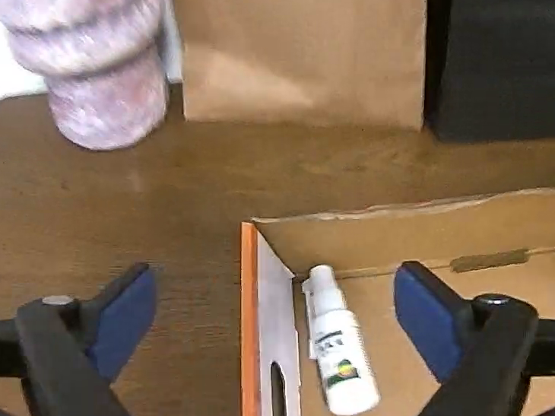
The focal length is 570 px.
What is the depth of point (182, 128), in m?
0.502
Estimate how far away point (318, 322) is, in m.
0.328
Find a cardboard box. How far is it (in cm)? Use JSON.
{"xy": [531, 245], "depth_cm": 37.0}
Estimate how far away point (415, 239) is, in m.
0.356
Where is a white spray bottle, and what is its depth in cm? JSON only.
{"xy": [349, 385], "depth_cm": 29.4}
